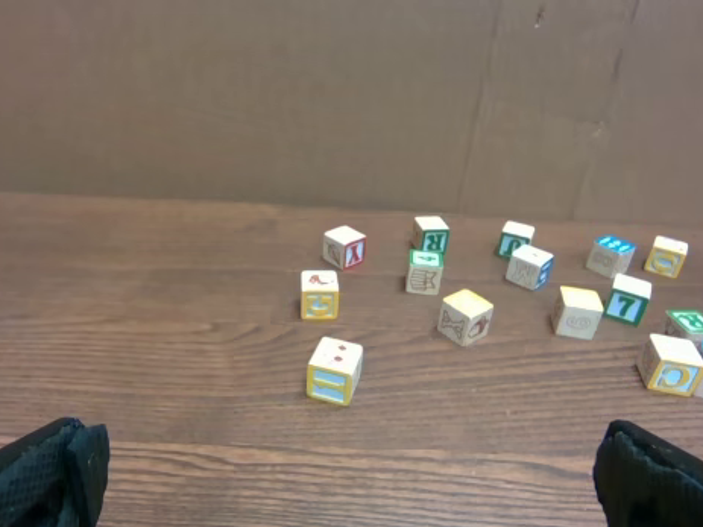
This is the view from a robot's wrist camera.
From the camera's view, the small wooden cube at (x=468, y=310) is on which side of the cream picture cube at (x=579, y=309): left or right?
left
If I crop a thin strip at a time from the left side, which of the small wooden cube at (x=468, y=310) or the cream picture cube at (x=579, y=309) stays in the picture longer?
the cream picture cube
